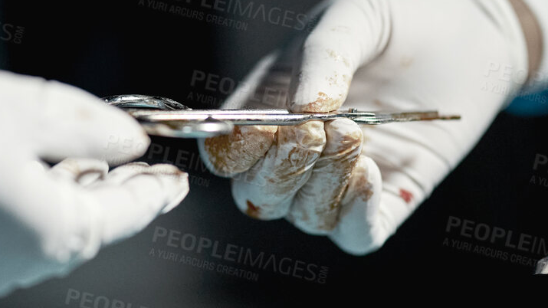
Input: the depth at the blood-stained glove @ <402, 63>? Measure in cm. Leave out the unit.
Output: 43.6
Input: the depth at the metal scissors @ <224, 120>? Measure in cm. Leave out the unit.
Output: 30.3
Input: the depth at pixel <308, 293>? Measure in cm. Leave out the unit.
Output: 55.1
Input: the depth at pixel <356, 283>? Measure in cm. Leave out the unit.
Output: 55.6
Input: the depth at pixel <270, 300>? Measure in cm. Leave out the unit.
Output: 54.5
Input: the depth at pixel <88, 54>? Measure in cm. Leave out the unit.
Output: 53.6
